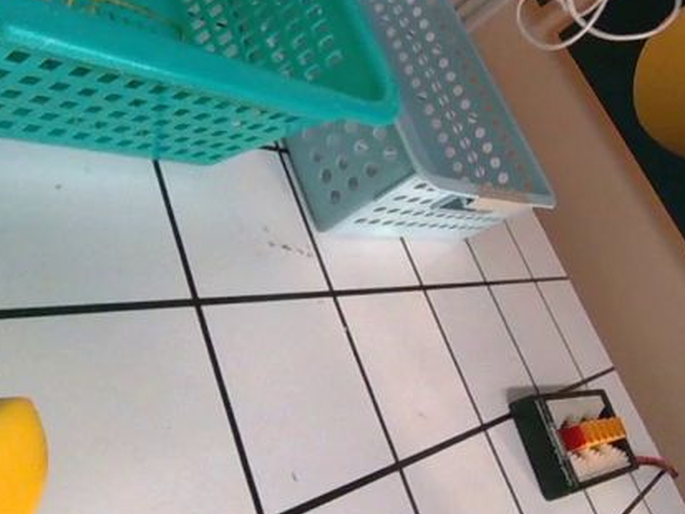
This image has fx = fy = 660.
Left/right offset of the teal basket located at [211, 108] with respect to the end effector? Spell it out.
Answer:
left: six centimetres
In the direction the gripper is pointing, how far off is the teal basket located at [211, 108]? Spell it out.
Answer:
nineteen centimetres
